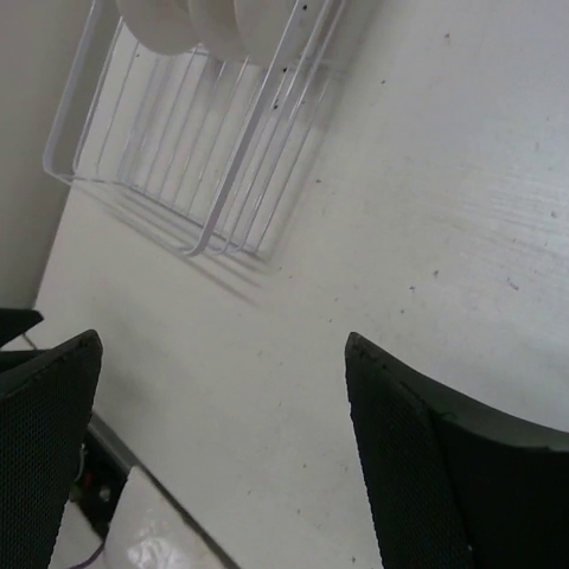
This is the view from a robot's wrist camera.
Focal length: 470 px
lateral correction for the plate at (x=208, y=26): left
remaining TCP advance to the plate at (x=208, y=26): 34.5 cm
